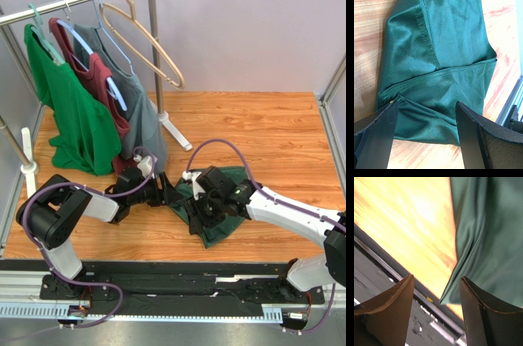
With the gripper as reference, the napkin at x=444, y=42 sits to the right.
In the gripper's forward direction, the gap from the tips to the napkin at x=444, y=42 measures ten centimetres.
